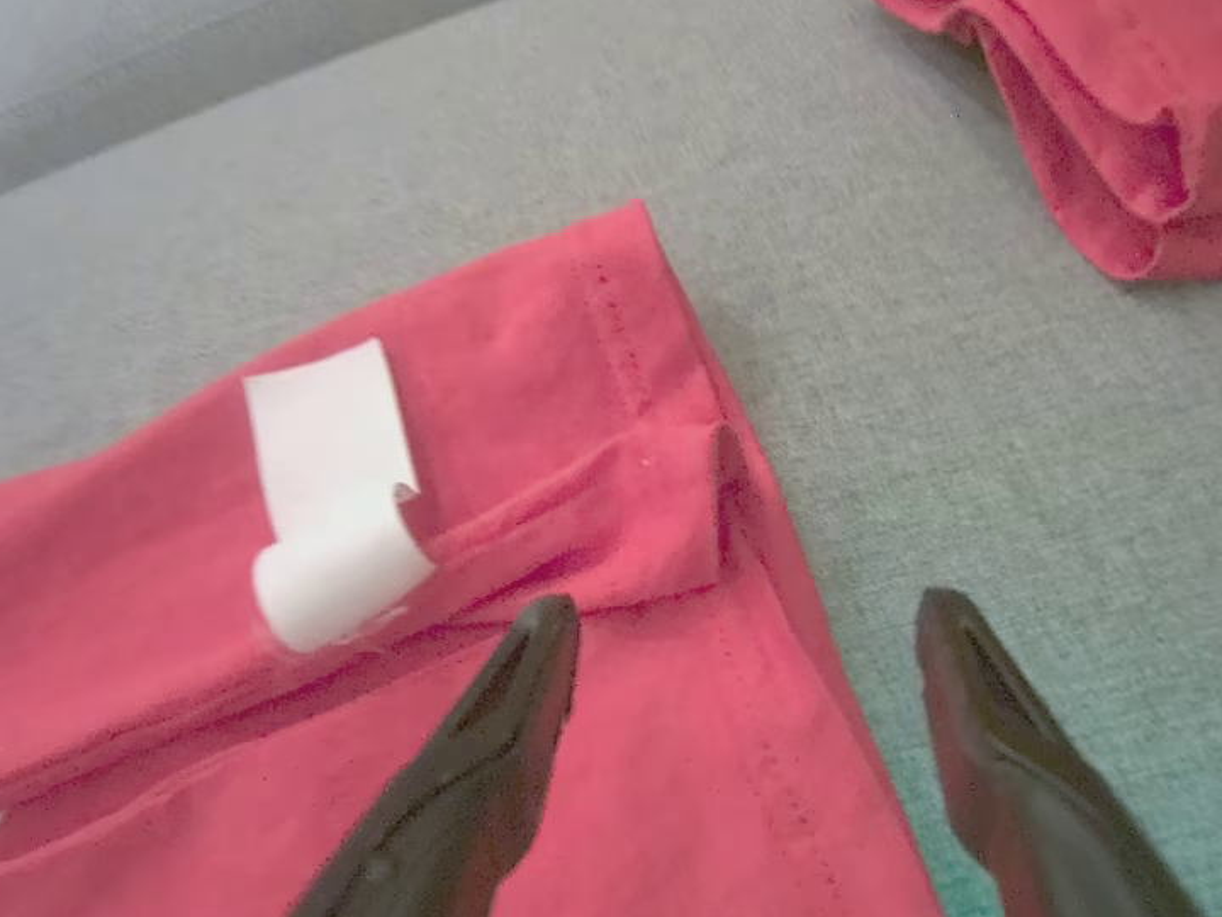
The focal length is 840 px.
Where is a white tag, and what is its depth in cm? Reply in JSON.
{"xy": [336, 571], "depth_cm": 12.8}
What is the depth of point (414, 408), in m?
0.152
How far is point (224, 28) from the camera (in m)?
0.434
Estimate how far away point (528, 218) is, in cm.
20.4
